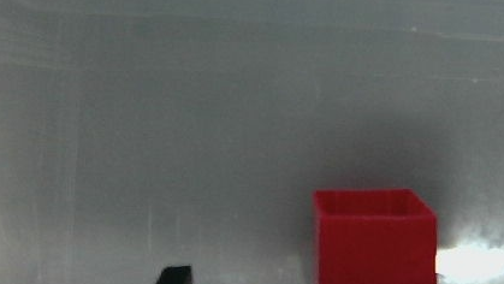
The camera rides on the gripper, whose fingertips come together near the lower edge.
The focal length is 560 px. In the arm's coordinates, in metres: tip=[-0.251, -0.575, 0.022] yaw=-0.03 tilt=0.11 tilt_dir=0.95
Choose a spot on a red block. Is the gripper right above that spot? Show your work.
Red block: at (377, 234)
Going straight down, the gripper lands at: (362, 273)
Offset right in the picture ≈ 0.002 m
Offset up in the picture ≈ 0.016 m
Picture right, in the arm's axes = (cos(yaw), sin(yaw)) = (cos(-0.03), sin(-0.03)) = (1.000, -0.030)
Picture up, in the arm's axes = (-sin(yaw), cos(yaw)) = (0.030, 1.000)
Move = offset right * picture right + offset up * picture up = 0.002 * (1.000, -0.030) + 0.016 * (0.030, 1.000) = (0.002, 0.016) m
Target = tip + move = (-0.251, -0.575) + (0.002, 0.016) = (-0.249, -0.559) m
Distance to move = sqrt(0.002^2 + 0.016^2) = 0.016 m
Lined up (within 0.02 m)? 0.016 < 0.02, so yes
